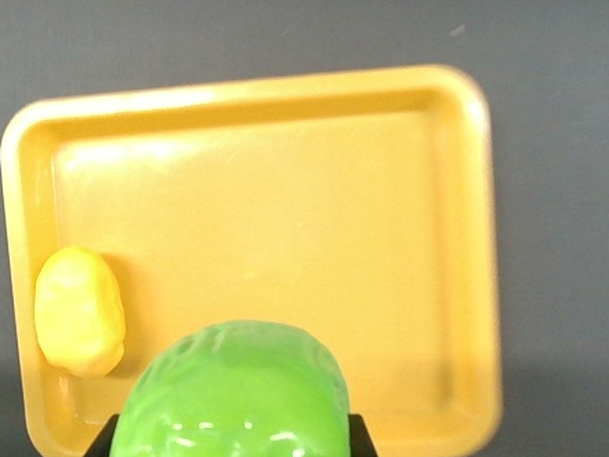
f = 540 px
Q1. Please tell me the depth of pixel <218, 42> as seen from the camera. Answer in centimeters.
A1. Approximately 39.3 cm.

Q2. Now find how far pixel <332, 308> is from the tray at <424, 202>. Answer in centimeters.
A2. The distance is about 10.1 cm.

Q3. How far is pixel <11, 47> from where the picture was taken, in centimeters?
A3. Looks like 39.2 cm.

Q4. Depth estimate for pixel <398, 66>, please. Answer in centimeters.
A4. Roughly 39.3 cm.

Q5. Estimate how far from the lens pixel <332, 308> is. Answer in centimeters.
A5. Looks like 39.2 cm.

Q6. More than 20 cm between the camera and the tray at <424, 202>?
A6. yes

